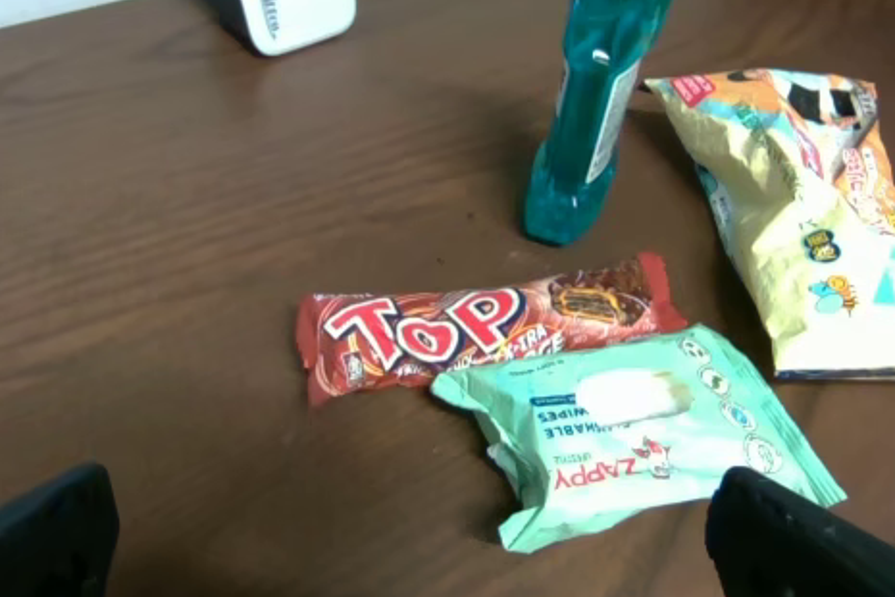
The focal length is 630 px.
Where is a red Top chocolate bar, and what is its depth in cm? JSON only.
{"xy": [376, 339], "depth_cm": 25.6}
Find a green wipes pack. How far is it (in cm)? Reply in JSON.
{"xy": [620, 424], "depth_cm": 21.7}
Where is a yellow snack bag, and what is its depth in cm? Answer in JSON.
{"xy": [880, 309], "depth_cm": 24.3}
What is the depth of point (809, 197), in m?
0.272
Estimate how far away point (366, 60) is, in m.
0.445
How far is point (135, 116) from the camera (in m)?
0.394
